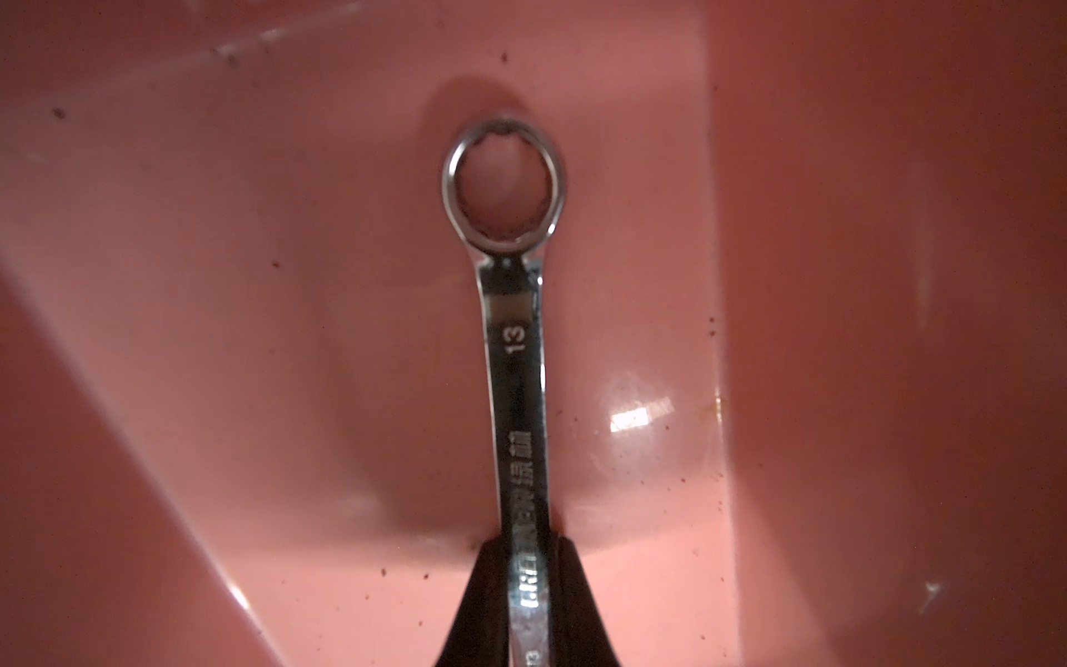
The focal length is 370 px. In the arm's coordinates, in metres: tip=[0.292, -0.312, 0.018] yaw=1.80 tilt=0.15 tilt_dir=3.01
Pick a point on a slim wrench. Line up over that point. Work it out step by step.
Slim wrench: at (509, 262)
Where the gripper would land: (528, 556)
Gap right in the picture ≈ -0.003 m
Gap up in the picture ≈ 0.071 m
Picture right, in the arm's axes = (cos(yaw), sin(yaw)) = (cos(1.80), sin(1.80)) = (-0.227, 0.974)
Picture up, in the arm's axes = (-sin(yaw), cos(yaw)) = (-0.974, -0.227)
Move = gap right × picture right + gap up × picture up = -0.003 × (-0.227, 0.974) + 0.071 × (-0.974, -0.227) = (-0.068, -0.019) m
Goal = tip + move = (0.292, -0.312) + (-0.068, -0.019) = (0.224, -0.331) m
Length of the move = √((-0.068)² + (-0.019)²) = 0.071 m
Lined up already (within 0.02 m)? 0.071 ≥ 0.02, so no
